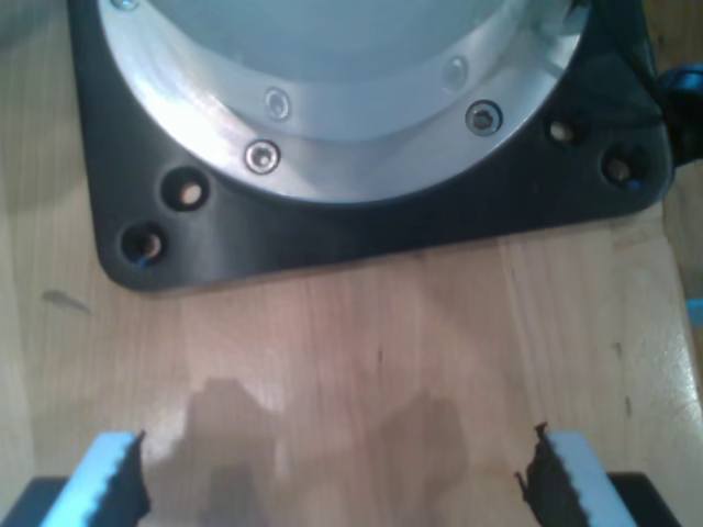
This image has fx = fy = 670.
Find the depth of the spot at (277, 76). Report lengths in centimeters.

10.3 centimeters from the camera.

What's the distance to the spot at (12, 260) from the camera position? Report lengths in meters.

0.179 meters.

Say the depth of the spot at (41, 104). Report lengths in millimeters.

182 millimeters or so.

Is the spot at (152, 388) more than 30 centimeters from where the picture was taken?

no

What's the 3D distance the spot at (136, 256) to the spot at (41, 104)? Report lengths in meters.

roughly 0.050 meters

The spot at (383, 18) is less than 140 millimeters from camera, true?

yes

